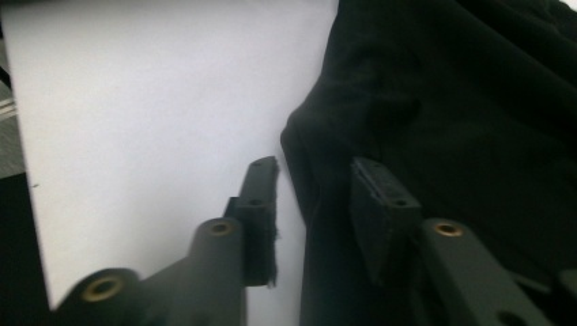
### What's the range from the camera to point x=309, y=143?
roughly 15.3cm

### What's the length of the vector from point x=309, y=143 to point x=297, y=179?
roughly 2.2cm

### is the camera less than 10cm away from point x=399, y=234
yes

### What is the distance between the camera and point x=319, y=230?
roughly 11.8cm

### Please tell me the depth of point x=297, y=179 as seen from the camera.
roughly 14.3cm

